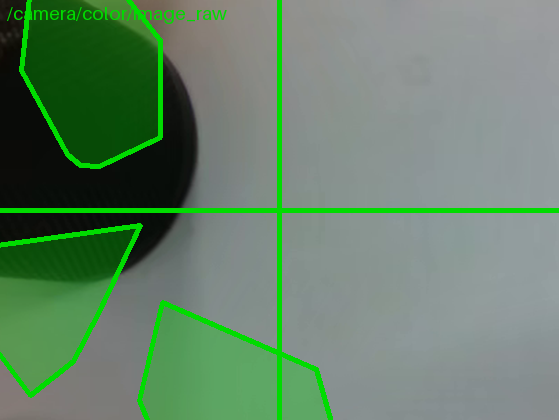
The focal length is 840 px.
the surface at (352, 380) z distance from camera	22.0 cm.
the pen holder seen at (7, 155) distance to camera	17.8 cm.
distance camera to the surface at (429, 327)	21.4 cm.
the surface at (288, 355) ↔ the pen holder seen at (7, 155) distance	9.2 cm.
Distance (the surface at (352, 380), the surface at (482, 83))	8.3 cm.
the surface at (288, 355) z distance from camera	22.8 cm.
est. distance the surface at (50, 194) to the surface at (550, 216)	11.9 cm.
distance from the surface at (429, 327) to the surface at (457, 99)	5.9 cm.
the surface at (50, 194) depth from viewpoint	19.5 cm.
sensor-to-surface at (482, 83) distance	21.6 cm.
